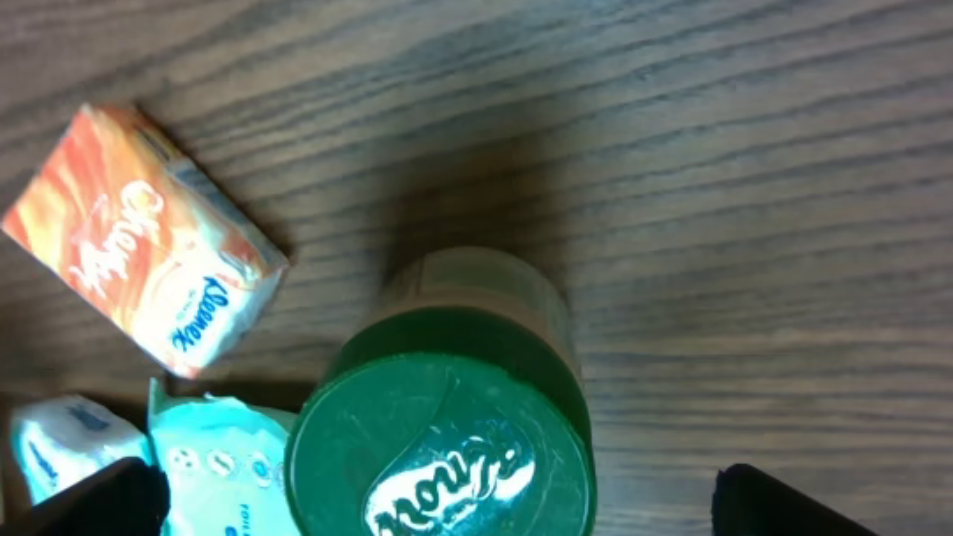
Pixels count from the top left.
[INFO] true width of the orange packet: 5.3cm
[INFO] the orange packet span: 7.7cm
